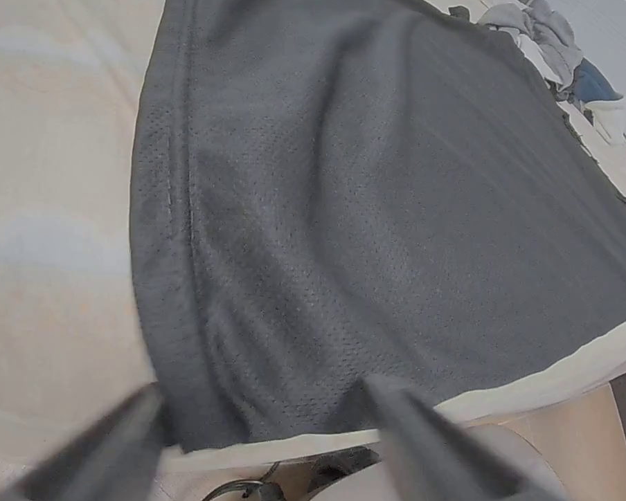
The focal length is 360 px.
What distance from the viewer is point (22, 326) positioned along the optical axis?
71 millimetres

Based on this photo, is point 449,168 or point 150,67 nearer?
point 150,67

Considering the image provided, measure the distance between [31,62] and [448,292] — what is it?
0.618ft

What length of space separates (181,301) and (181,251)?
13 millimetres

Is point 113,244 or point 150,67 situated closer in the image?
point 113,244

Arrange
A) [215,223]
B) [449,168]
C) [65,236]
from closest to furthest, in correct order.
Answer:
[65,236] → [215,223] → [449,168]

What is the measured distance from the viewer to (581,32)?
109.5 cm

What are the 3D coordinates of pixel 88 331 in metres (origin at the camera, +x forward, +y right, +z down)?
(0.078, -0.054, 0.021)

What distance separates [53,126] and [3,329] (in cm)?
5.8

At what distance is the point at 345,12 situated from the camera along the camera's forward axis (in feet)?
0.764

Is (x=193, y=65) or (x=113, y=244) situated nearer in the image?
(x=113, y=244)

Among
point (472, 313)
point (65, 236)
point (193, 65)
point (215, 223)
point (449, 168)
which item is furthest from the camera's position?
point (449, 168)

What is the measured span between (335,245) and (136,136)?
80 millimetres

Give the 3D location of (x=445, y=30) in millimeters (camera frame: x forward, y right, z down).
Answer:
(353, 157, -244)

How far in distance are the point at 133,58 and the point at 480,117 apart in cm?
26.3

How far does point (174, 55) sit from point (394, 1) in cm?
29.9

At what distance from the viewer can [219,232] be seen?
4.07 inches

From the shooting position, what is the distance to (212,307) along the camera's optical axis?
97 mm

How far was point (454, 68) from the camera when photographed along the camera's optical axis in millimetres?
300

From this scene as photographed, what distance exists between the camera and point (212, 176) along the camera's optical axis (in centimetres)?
10.8

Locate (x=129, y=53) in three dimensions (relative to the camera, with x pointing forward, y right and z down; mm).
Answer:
(111, -68, -73)

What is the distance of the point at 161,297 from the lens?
0.284 ft

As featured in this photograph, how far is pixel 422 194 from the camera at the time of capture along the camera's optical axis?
18.1 centimetres
